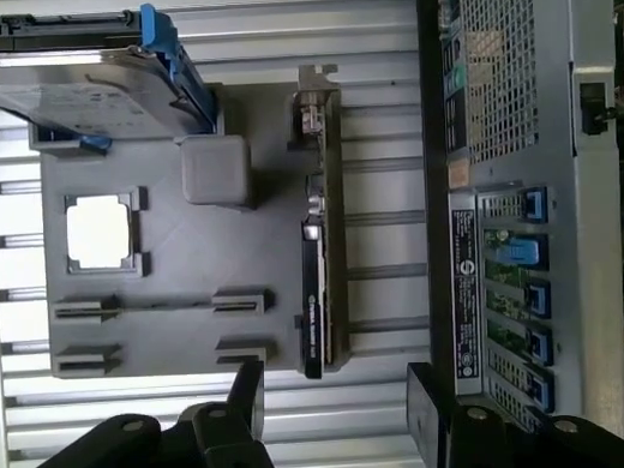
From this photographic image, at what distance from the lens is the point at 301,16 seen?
1.128ft

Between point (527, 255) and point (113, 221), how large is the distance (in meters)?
0.258

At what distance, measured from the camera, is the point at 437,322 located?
1.100 feet

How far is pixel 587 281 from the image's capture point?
0.590 feet

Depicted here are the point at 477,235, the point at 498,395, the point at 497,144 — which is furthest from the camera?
the point at 477,235

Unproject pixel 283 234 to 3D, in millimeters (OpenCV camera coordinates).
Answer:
(-20, 0, 341)

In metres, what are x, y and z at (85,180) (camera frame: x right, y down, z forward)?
(-0.162, -0.038, 0.334)

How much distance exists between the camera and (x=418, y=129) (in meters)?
0.348

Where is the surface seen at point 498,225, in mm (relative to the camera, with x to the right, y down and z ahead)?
(117, -6, 300)

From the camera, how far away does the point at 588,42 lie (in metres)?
0.176

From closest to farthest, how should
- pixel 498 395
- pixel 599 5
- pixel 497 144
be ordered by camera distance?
1. pixel 599 5
2. pixel 497 144
3. pixel 498 395

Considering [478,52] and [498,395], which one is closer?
[478,52]

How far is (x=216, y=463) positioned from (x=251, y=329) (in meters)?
0.260

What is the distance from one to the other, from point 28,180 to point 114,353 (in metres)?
0.141

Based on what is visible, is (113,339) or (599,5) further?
(113,339)

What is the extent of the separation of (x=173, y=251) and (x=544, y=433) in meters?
0.281

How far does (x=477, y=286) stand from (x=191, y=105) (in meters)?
0.223

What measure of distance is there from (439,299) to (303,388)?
0.391ft

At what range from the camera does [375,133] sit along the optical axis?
0.347 meters

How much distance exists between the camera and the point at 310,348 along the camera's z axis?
272 mm

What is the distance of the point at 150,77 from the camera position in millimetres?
210

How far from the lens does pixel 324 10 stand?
34.4cm

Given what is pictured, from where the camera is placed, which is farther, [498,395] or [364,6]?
[364,6]
